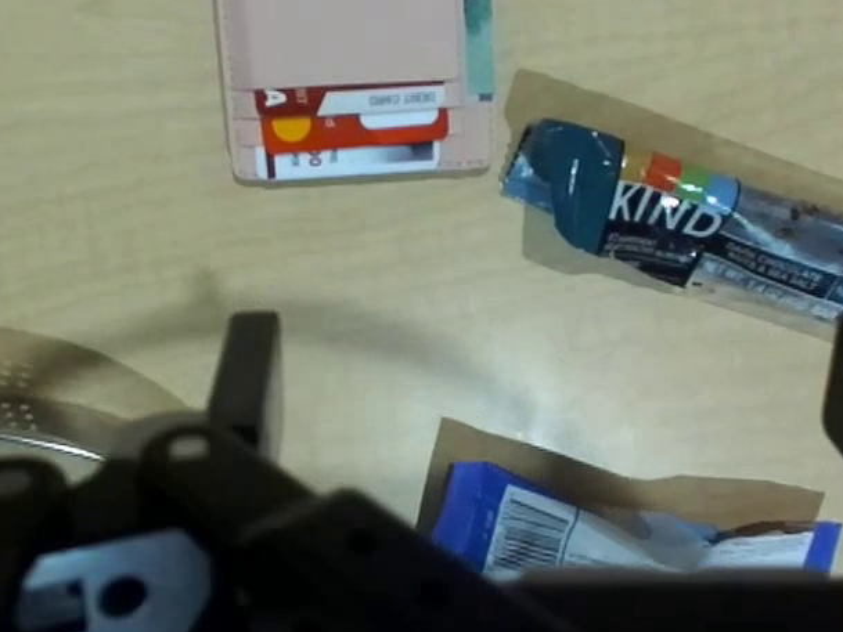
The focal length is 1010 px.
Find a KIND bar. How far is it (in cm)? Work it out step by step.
Location: (726, 239)
Opposite edges: (755, 304), (787, 198)
Size in the image = sqrt((787 - 755)^2 + (304 - 198)^2) = 111 px
True size ≈ 3.5 cm
Depth = focal length * true size / size in the image = 1010 * 3.5 / 111 = 31.8 cm
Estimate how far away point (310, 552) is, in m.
0.090
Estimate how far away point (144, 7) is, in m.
0.290
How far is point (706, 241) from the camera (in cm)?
30.3
